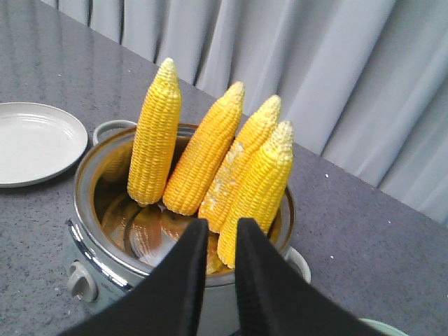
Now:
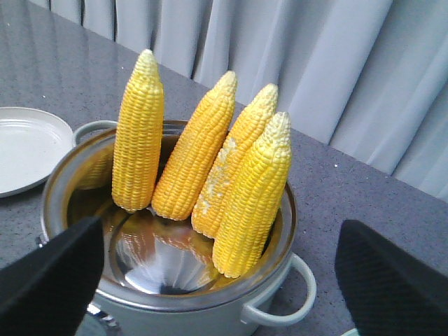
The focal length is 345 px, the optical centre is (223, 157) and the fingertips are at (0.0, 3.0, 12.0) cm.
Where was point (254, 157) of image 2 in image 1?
[261, 160]
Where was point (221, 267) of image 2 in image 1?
[225, 258]
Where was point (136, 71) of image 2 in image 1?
[158, 76]
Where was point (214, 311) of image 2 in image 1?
[224, 289]
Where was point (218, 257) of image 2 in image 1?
[223, 249]
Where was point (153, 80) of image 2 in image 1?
[173, 86]
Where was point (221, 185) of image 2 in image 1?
[228, 184]
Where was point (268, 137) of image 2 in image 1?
[274, 143]
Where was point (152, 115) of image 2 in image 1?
[170, 118]
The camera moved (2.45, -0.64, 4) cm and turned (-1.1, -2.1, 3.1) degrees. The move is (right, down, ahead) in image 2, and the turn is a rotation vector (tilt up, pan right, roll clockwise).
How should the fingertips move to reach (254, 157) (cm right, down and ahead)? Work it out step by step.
Match in image 1: (261, 160)
Lens distortion: small
Corrected for the turn = (261, 160) rotated by (1.1, 2.1, -3.1) degrees = (274, 151)
Parallax in x = 274 - 254 = 20 px
Pixels from centre = 274 - 223 = 51 px
Depth = (focal length * move right - pixels from centre * move ahead) / parallax = (345 * 2.45 - 51 * 4) / 20 = (845.25 - 204) / 20 = 641.25 / 20 = 32.1 cm
Right of the camera = (x - centre x) * depth / focal length = (254 - 223) * 32.1 / 345 = 2.9 cm
Down from the camera = (y - centre y) * depth / focal length = (157 - 157) * 32.1 / 345 = 0.0 cm
From the fingertips = (right, down, depth) - fingertips = (2.9, 0.0, 32.1) - (0.0, 3.0, 12.0) = (2.9, -3.0, 20.1) cm
Would the fingertips close on that exact spot? no
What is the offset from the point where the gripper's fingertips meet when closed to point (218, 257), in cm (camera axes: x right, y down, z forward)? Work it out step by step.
Match in image 1: (223, 249)
Lens distortion: small
Corrected for the turn = (223, 249) rotated by (1.1, 2.1, -3.1) degrees = (240, 242)
Parallax in x = 240 - 218 = 22 px
Pixels from centre = 240 - 223 = 17 px
Depth = (focal length * move right - pixels from centre * move ahead) / parallax = (345 * 2.45 - 17 * 4) / 22 = (845.25 - 68) / 22 = 777.25 / 22 = 35.3 cm
Right of the camera = (x - centre x) * depth / focal length = (218 - 223) * 35.3 / 345 = -0.5 cm
Down from the camera = (y - centre y) * depth / focal length = (257 - 157) * 35.3 / 345 = 10.2 cm
From the fingertips = (right, down, depth) - fingertips = (-0.5, 10.2, 35.3) - (0.0, 3.0, 12.0) = (-0.5, 7.2, 23.3) cm
Would the fingertips close on that exact spot? no
